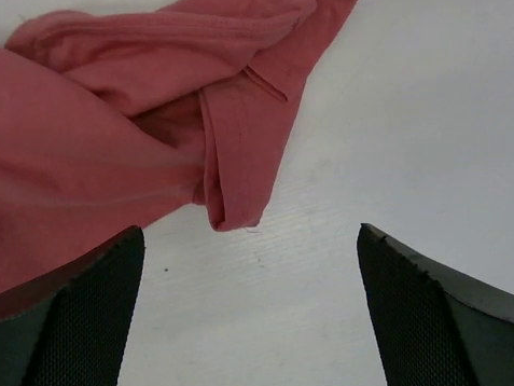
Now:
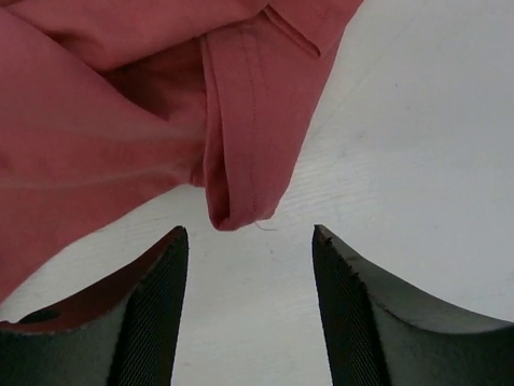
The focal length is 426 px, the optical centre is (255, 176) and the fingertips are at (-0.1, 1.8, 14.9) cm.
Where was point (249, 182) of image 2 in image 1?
[238, 197]
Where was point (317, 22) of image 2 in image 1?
[283, 77]
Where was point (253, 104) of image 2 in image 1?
[239, 137]
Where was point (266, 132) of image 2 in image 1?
[250, 158]
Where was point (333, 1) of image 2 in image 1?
[294, 62]
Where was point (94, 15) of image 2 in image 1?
[123, 77]
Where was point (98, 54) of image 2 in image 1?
[126, 104]
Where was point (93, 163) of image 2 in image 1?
[120, 185]
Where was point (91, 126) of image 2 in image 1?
[120, 156]
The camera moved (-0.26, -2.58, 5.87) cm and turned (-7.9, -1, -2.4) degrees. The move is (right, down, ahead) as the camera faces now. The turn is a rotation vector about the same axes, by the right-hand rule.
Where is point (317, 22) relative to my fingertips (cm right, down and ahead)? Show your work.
In image 1: (283, 77)
Lens distortion: small
Without the rotation = (283, 77) rotated by (7.9, 1, 2.4) degrees = (297, 14)
Shift in x = 297 - 317 = -20 px
Pixels from centre = 297 - 255 = 42 px
Depth = (focal length * move right - pixels from centre * move ahead) / shift = (426 * (-0.26) - 42 * 5.87) / (-20) = (-110.76 - 246.54) / (-20) = -357.3 / (-20) = 17.9 cm
Right of the camera = (x - centre x) * depth / focal length = (317 - 255) * 17.9 / 426 = 2.6 cm
Down from the camera = (y - centre y) * depth / focal length = (22 - 176) * 17.9 / 426 = -6.5 cm
Offset = (right, down, depth) - fingertips = (2.6, -6.5, 17.9) - (-0.1, 1.8, 14.9) = (2.7, -8.3, 3.0) cm
Between the fingers? no
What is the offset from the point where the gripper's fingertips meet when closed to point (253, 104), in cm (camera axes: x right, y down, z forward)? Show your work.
In image 1: (239, 137)
Lens distortion: small
Without the rotation = (239, 137) rotated by (7.9, 1, 2.4) degrees = (249, 76)
Shift in y = 76 - 104 = -28 px
Pixels from centre = 76 - 176 = -100 px
Depth = (focal length * move down - pixels from centre * move ahead) / shift = (426 * (-2.58) - (-100) * 5.87) / (-28) = (-1099.08 - (-587)) / (-28) = -512.08 / (-28) = 18.3 cm
Right of the camera = (x - centre x) * depth / focal length = (253 - 255) * 18.3 / 426 = -0.1 cm
Down from the camera = (y - centre y) * depth / focal length = (104 - 176) * 18.3 / 426 = -3.1 cm
Offset = (right, down, depth) - fingertips = (-0.1, -3.1, 18.3) - (-0.1, 1.8, 14.9) = (0.0, -4.9, 3.4) cm
Between the fingers? no
